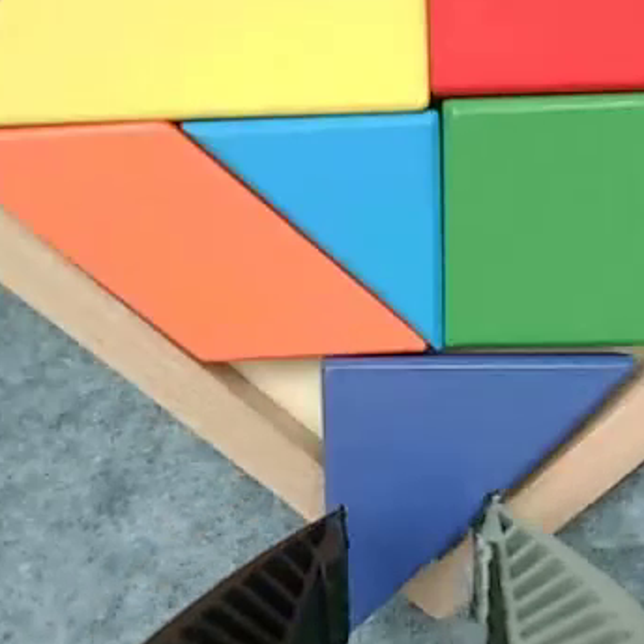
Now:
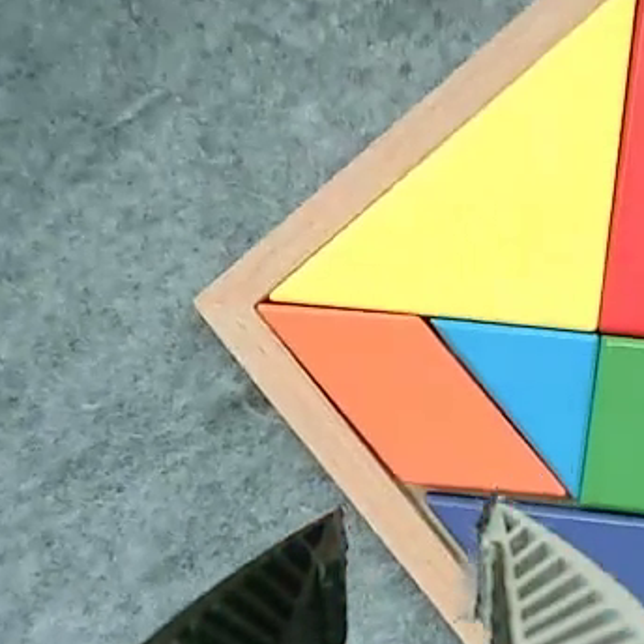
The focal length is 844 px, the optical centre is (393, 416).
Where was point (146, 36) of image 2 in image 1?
out of view
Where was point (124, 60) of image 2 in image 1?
out of view
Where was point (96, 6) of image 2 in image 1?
out of view
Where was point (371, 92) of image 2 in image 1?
out of view
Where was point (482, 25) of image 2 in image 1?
out of view
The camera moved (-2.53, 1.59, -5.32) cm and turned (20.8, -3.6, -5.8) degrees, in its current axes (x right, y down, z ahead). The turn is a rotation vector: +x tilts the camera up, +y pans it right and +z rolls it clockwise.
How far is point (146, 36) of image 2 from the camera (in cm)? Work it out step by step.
Same point in image 1: out of view, so can't triangulate
Depth ≈ 18.5 cm
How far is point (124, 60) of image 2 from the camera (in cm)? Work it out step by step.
Same point in image 1: out of view, so can't triangulate
Depth ≈ 18.6 cm
